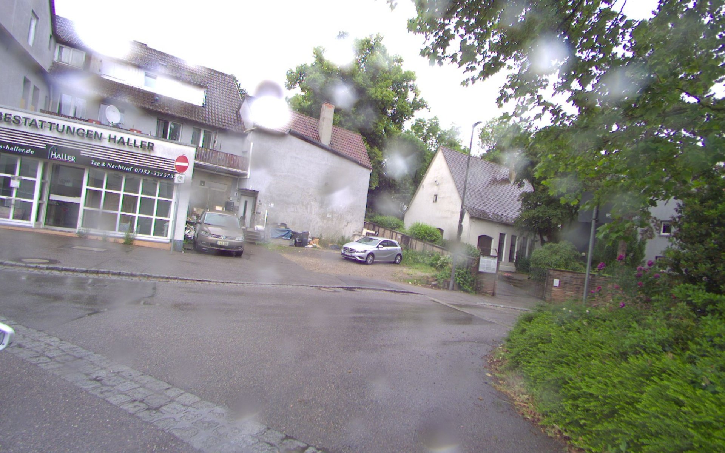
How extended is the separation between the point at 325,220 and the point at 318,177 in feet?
9.95

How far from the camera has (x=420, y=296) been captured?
14.2m

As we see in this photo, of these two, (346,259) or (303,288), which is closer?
(303,288)

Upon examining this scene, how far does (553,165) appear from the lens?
605 cm

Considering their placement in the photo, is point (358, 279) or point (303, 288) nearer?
point (303, 288)

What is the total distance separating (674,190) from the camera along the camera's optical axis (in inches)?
190

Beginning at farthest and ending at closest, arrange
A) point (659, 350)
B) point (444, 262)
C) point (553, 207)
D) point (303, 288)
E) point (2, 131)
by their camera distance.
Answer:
1. point (553, 207)
2. point (444, 262)
3. point (2, 131)
4. point (303, 288)
5. point (659, 350)

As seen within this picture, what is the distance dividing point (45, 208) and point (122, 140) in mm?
3263

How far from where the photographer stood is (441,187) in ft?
110

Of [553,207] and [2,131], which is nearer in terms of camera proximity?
[2,131]

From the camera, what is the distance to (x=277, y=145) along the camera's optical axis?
2523 cm

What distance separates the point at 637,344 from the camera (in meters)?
3.63

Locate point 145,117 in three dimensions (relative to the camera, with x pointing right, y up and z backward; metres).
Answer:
(-12.92, 6.80, -22.09)

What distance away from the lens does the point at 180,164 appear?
1238cm

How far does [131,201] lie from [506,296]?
718 inches

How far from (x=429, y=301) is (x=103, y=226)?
1185 cm

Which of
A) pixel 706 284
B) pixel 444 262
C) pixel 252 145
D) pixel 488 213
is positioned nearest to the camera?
pixel 706 284

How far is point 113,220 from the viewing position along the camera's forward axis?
13264mm

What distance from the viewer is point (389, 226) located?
2951 cm

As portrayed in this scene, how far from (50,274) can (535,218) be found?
28.3 meters

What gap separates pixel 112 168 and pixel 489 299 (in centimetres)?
1575

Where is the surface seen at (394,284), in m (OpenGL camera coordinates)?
(1.32, -1.98, -16.02)

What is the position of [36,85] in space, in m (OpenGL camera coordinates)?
(-15.70, 6.95, -17.87)
